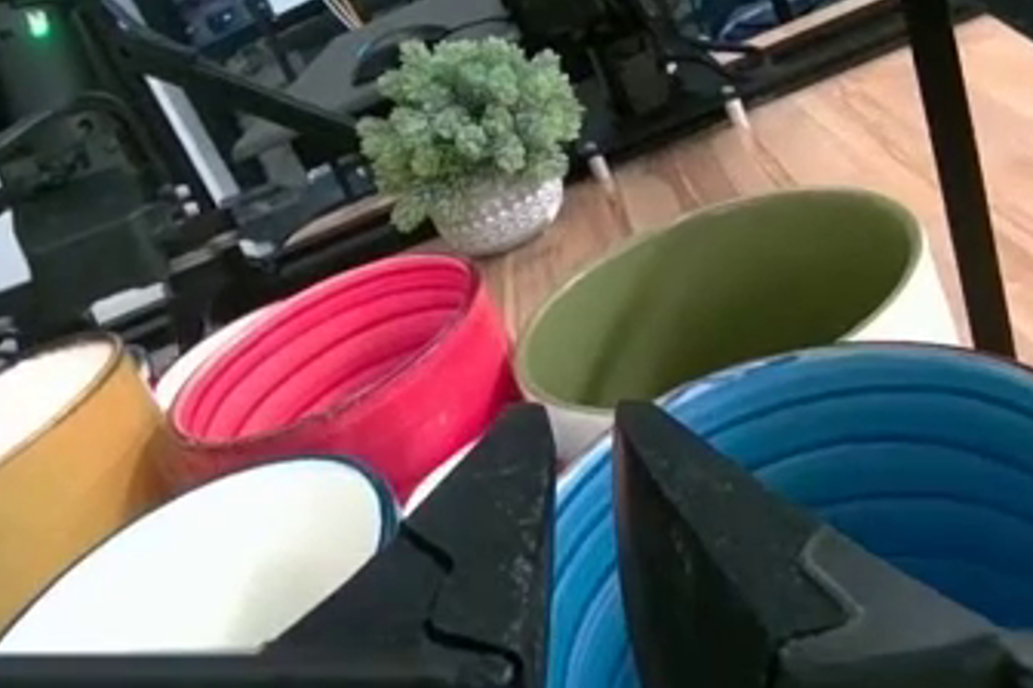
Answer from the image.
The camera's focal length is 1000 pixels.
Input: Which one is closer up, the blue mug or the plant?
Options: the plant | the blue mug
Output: the blue mug
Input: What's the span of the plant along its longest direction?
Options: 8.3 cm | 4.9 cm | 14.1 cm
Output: 14.1 cm
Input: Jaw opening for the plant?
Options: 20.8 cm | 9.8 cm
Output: 9.8 cm
